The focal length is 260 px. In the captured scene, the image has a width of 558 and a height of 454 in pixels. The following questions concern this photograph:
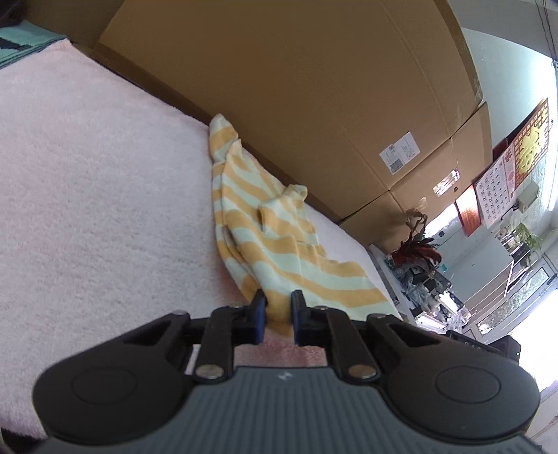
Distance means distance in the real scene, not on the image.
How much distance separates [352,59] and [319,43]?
6.6 cm

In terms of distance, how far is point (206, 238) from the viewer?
0.754 ft

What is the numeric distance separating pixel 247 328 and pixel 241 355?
9.5 centimetres

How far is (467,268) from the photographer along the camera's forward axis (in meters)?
1.051

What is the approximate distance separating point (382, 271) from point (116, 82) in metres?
0.739

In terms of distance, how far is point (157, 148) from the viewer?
10.03 inches

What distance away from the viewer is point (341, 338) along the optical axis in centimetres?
7.9

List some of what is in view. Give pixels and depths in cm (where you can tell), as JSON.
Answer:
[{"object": "yellow-and-pale-green striped garment", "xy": [265, 238]}, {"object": "pink fleecy blanket", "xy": [87, 196], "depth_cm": 14.7}, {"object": "white label", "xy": [399, 154], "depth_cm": 52.5}, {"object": "calendar", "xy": [495, 189], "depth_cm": 76.2}, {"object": "red-leaved plant", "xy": [416, 253], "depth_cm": 69.4}]

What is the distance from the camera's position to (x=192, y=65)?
323mm

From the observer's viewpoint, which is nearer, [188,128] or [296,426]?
[296,426]

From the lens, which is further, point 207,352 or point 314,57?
point 314,57

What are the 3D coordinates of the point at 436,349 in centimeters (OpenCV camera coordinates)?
(4.5, 3.5, 6.4)

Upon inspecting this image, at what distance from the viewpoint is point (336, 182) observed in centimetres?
55.6

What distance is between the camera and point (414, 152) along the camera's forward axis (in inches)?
20.81

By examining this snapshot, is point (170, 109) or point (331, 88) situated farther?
point (331, 88)

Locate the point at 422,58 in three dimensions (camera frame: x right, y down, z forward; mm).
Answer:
(262, -336, 368)

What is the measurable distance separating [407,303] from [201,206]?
1.984 ft

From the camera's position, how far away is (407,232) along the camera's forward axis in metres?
0.775
